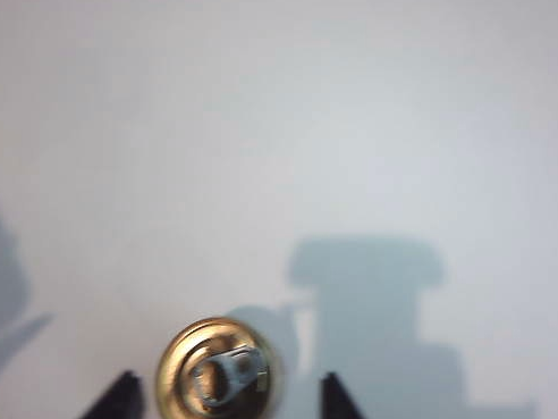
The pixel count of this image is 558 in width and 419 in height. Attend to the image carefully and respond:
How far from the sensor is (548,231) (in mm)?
303

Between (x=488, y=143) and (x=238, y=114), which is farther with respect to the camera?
(x=238, y=114)

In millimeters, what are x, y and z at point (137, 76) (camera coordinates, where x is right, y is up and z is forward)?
(-99, 93, 359)

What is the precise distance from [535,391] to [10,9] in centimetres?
43.3

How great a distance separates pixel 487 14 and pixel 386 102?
0.094m

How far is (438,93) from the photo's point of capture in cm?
33.2

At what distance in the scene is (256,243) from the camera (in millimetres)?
319

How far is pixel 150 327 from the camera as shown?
312 mm

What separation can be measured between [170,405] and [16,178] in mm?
197

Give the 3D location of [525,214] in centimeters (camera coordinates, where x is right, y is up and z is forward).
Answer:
(14.6, -0.3, 30.7)

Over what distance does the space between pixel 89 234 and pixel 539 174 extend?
0.282 metres

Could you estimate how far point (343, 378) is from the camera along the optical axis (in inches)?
11.52

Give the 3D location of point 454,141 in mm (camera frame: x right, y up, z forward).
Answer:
(110, 43, 323)

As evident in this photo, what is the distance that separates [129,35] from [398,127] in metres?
0.201

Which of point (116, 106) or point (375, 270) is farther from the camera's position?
point (116, 106)

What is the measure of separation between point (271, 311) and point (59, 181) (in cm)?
16.6

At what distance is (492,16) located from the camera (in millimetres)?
343

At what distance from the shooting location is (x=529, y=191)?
310 mm

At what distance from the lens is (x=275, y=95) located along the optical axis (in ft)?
1.129

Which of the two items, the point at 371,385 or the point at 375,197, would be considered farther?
the point at 375,197

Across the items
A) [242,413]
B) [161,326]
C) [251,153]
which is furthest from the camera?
[251,153]

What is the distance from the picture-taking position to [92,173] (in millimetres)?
343

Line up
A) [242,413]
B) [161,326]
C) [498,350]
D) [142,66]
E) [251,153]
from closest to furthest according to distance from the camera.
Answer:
[242,413]
[498,350]
[161,326]
[251,153]
[142,66]
